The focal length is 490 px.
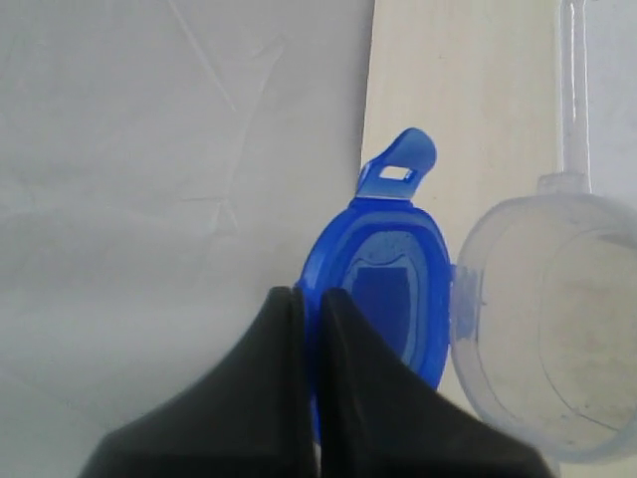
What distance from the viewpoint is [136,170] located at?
0.57 meters

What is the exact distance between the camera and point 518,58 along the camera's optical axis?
41.9 cm

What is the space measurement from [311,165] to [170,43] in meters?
0.23

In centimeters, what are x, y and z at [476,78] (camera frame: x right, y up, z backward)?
(15.2, 13.1, -46.7)

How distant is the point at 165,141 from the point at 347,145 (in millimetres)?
239

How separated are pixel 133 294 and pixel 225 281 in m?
0.10

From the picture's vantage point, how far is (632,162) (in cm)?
30.8

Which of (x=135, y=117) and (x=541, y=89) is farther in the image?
(x=135, y=117)

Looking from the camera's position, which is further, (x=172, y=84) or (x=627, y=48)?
(x=172, y=84)

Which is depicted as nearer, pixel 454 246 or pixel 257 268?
pixel 454 246

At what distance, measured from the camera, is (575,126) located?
0.35m

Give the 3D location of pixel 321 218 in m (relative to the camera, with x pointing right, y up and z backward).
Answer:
(0.007, -0.002, -0.643)

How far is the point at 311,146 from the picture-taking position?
0.65m

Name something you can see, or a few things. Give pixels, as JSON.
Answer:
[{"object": "blue lid", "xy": [388, 300]}]

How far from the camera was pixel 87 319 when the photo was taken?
534mm

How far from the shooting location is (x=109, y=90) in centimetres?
57.6

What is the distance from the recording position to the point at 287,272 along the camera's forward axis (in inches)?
24.23

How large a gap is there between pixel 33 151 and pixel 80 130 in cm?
5.3
